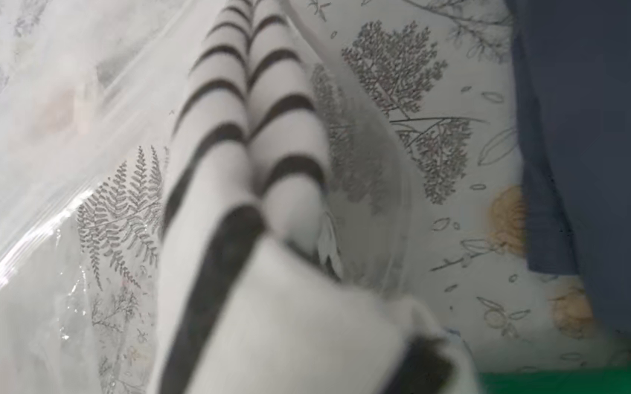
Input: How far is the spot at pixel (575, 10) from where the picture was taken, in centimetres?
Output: 21.8 centimetres
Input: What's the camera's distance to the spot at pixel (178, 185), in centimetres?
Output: 7.5 centimetres
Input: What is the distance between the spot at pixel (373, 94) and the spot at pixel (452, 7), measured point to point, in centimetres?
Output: 4.9 centimetres
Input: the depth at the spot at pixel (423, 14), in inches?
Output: 10.4 inches
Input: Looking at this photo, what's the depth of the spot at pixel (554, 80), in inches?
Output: 8.8 inches
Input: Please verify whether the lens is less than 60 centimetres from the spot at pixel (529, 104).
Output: yes
